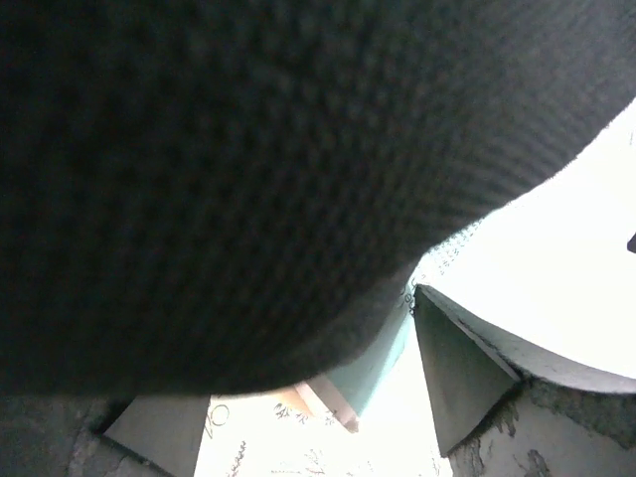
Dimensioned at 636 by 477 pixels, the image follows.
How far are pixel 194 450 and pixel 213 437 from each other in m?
0.045

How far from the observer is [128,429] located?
7.3 centimetres

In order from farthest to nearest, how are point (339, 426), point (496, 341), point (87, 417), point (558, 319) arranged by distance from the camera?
point (558, 319) → point (339, 426) → point (496, 341) → point (87, 417)

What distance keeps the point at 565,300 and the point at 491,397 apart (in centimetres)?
31.2

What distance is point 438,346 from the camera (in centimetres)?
11.1

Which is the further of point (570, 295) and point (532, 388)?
point (570, 295)

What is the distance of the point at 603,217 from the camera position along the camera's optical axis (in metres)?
0.393

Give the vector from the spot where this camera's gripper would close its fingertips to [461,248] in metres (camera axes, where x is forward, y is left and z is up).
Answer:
(0.099, -0.083, 0.014)

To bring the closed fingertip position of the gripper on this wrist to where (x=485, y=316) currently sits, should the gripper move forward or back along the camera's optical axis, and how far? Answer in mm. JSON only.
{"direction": "forward", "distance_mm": 116}

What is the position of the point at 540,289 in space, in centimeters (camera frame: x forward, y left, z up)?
(31.2, -16.2, -3.7)

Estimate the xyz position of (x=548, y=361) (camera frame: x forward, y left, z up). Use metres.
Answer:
(0.084, -0.045, -0.024)

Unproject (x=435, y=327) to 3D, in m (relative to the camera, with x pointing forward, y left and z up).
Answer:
(0.114, -0.031, -0.024)

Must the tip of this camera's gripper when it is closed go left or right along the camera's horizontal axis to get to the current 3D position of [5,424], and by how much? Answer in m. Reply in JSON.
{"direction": "left", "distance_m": 0.035}

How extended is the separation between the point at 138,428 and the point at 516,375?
0.221 feet

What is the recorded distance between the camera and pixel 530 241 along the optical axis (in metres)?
0.302

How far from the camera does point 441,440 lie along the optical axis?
110 millimetres

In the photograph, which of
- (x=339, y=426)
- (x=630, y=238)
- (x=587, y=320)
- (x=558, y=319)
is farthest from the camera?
(x=630, y=238)

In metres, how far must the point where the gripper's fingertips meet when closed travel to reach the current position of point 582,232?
0.310

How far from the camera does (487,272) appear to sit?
0.873 ft

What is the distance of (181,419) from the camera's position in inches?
3.92

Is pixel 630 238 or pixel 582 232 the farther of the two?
pixel 630 238

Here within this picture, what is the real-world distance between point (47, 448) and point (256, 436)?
11.9 cm

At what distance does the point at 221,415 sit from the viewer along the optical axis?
0.154m

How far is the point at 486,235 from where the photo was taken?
26.5cm

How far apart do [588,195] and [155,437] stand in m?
0.399

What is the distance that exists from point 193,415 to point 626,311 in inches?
18.65

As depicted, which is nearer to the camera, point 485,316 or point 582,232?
point 485,316
